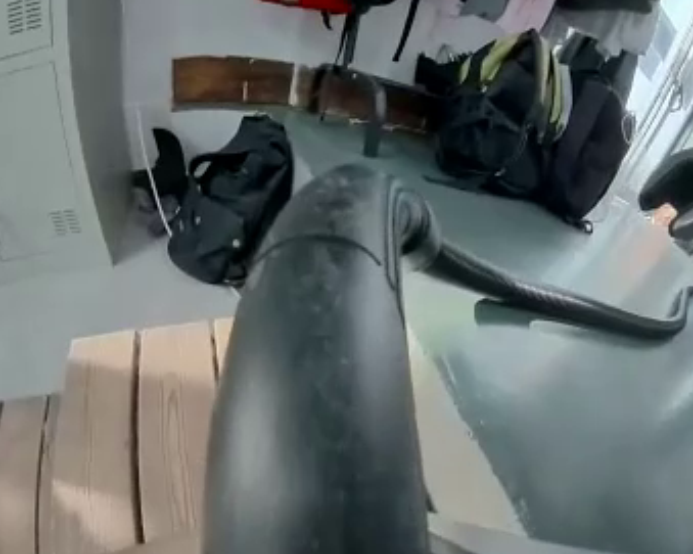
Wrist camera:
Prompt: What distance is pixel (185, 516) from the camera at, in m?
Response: ~0.195 m

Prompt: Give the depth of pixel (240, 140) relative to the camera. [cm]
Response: ~63.5 cm

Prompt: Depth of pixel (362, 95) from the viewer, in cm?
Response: ~108.8 cm

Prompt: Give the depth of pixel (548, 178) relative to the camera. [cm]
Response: ~82.4 cm

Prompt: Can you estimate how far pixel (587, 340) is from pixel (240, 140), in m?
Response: ~0.718 m

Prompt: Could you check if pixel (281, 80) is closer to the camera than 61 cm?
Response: no

